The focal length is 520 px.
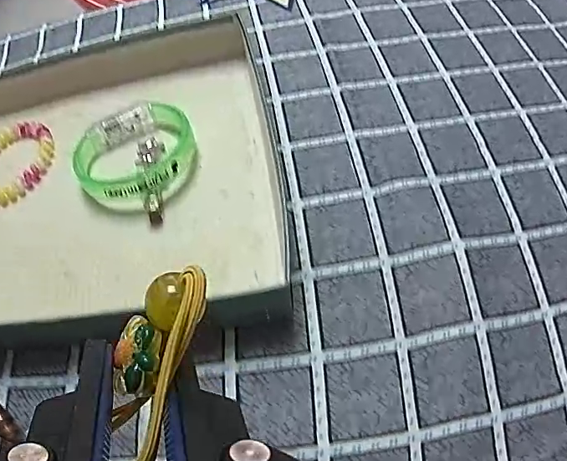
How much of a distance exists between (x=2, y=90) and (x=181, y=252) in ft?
0.684

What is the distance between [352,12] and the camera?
14.75 inches

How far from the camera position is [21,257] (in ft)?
0.880

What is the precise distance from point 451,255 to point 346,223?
2.25 inches

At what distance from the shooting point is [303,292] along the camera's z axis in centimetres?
24.7

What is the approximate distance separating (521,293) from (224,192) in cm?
16.8

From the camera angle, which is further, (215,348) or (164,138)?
(164,138)

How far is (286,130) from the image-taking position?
30.9 centimetres

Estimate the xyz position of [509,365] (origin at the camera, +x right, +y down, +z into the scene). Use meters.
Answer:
(0.107, 0.059, 0.216)

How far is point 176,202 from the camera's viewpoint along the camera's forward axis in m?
0.281

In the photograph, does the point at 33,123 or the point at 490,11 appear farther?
the point at 490,11

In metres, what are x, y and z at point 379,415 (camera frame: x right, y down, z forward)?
(0.045, 0.077, 0.210)

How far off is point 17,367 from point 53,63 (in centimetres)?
22.1

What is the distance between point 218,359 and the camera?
230mm

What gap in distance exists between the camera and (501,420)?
202 millimetres

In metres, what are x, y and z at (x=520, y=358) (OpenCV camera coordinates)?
(0.114, 0.057, 0.217)

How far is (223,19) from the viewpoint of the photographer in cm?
33.0

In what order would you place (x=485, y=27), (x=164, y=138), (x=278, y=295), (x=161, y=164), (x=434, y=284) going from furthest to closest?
1. (x=485, y=27)
2. (x=164, y=138)
3. (x=161, y=164)
4. (x=434, y=284)
5. (x=278, y=295)

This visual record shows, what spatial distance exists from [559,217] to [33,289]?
0.293 m

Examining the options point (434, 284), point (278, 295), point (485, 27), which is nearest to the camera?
point (278, 295)

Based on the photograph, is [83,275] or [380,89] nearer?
[83,275]

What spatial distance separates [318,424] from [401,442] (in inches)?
1.48

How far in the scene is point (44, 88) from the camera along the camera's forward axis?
342mm
